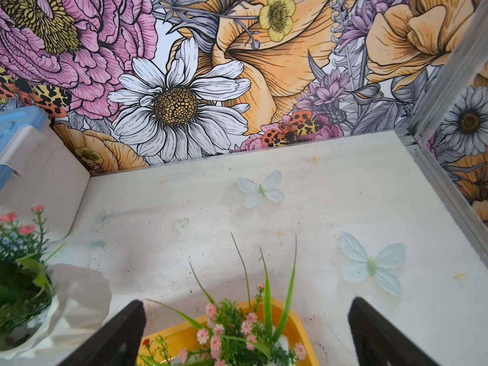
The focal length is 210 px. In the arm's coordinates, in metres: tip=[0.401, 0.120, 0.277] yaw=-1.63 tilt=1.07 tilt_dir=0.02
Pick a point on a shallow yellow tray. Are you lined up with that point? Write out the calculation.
Shallow yellow tray: at (295, 333)
Going straight down, the gripper lands at: (264, 326)
Offset right in the picture ≈ 0.033 m
Offset up in the picture ≈ -0.003 m
Picture right, in the arm's axes = (cos(yaw), sin(yaw)) = (cos(-1.63), sin(-1.63)) = (-0.059, -0.998)
Picture up, in the arm's axes = (-sin(yaw), cos(yaw)) = (0.998, -0.059)
Move = offset right × picture right + offset up × picture up = 0.033 × (-0.059, -0.998) + (-0.003) × (0.998, -0.059) = (-0.005, -0.033) m
New position = tip + move = (0.401, 0.120) + (-0.005, -0.033) = (0.396, 0.087) m
Length of the move = √((-0.005)² + (-0.033)²) = 0.033 m
Lined up (within 0.02 m)? 0.033 ≥ 0.02, so no
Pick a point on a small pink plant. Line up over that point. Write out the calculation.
Small pink plant: at (204, 333)
Going straight down, the gripper lands at: (264, 326)
Offset right in the picture ≈ -0.049 m
Offset up in the picture ≈ -0.007 m
Picture right, in the arm's axes = (cos(yaw), sin(yaw)) = (cos(-1.63), sin(-1.63)) = (-0.059, -0.998)
Picture up, in the arm's axes = (-sin(yaw), cos(yaw)) = (0.998, -0.059)
Move = offset right × picture right + offset up × picture up = -0.049 × (-0.059, -0.998) + (-0.007) × (0.998, -0.059) = (-0.004, 0.049) m
New position = tip + move = (0.401, 0.120) + (-0.004, 0.049) = (0.397, 0.169) m
Length of the move = √((-0.004)² + 0.049²) = 0.049 m
Lined up to begin with (within 0.02 m)? 0.049 ≥ 0.02, so no
